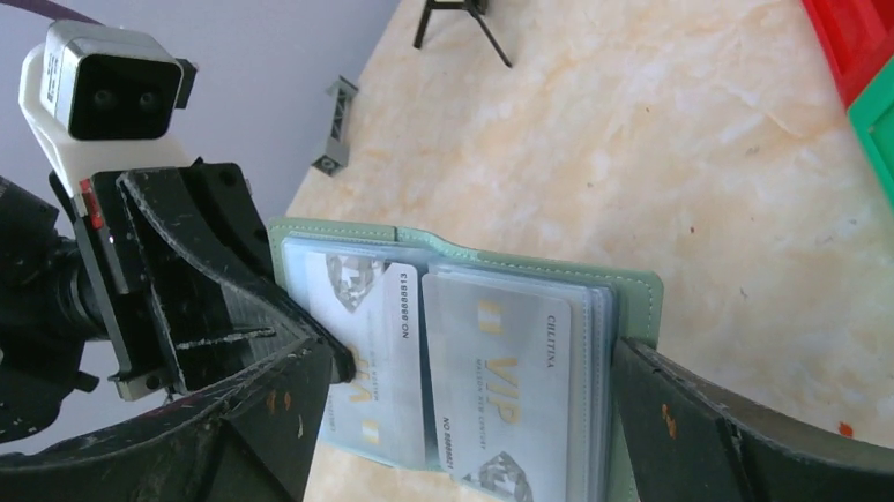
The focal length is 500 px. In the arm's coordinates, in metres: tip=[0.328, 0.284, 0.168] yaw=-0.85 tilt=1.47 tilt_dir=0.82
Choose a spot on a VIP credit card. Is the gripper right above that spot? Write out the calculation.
VIP credit card: pixel (499, 331)
Going straight down, the gripper lands at: (506, 368)
Offset right in the image ≈ 0.002 m
Offset up in the image ≈ 0.010 m
Image right, in the arm's axes = (cos(yaw), sin(yaw)) = (cos(-0.85), sin(-0.85)) = (0.660, -0.751)
Image up, in the arm's axes = (-sin(yaw), cos(yaw)) = (0.751, 0.660)
Move = offset right × image right + offset up × image up = 0.002 × (0.660, -0.751) + 0.010 × (0.751, 0.660) = (0.009, 0.005) m
Goal = tip + move = (0.328, 0.284) + (0.009, 0.005) = (0.337, 0.289) m
Length of the move = √(0.009² + 0.005²) = 0.010 m
Lined up (within 0.02 m)? 0.010 < 0.02, so yes
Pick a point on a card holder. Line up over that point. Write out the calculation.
Card holder: pixel (638, 287)
Going straight down, the gripper lands at: (506, 368)
Offset right in the image ≈ 0.048 m
Offset up in the image ≈ 0.011 m
Image right, in the arm's axes = (cos(yaw), sin(yaw)) = (cos(-0.85), sin(-0.85)) = (0.660, -0.751)
Image up, in the arm's axes = (-sin(yaw), cos(yaw)) = (0.751, 0.660)
Move = offset right × image right + offset up × image up = 0.048 × (0.660, -0.751) + 0.011 × (0.751, 0.660) = (0.040, -0.029) m
Goal = tip + move = (0.328, 0.284) + (0.040, -0.029) = (0.368, 0.255) m
Length of the move = √(0.040² + (-0.029)²) = 0.049 m
Lined up to begin with (within 0.02 m)? 0.049 ≥ 0.02, so no
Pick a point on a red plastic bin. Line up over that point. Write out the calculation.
Red plastic bin: pixel (863, 28)
Going straight down, the gripper lands at: (506, 368)
Offset right in the image ≈ 0.139 m
Offset up in the image ≈ 0.144 m
Image right, in the arm's axes = (cos(yaw), sin(yaw)) = (cos(-0.85), sin(-0.85)) = (0.660, -0.751)
Image up, in the arm's axes = (-sin(yaw), cos(yaw)) = (0.751, 0.660)
Move = offset right × image right + offset up × image up = 0.139 × (0.660, -0.751) + 0.144 × (0.751, 0.660) = (0.200, -0.009) m
Goal = tip + move = (0.328, 0.284) + (0.200, -0.009) = (0.528, 0.275) m
Length of the move = √(0.200² + (-0.009)²) = 0.200 m
Lined up to begin with (within 0.02 m)? 0.200 ≥ 0.02, so no
